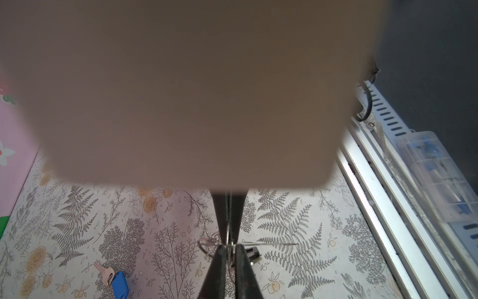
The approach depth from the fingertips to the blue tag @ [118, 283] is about 0.095 m.
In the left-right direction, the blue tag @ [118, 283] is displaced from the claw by 0.180 m left.
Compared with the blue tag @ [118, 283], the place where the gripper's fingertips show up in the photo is higher.
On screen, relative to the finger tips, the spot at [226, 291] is lower.
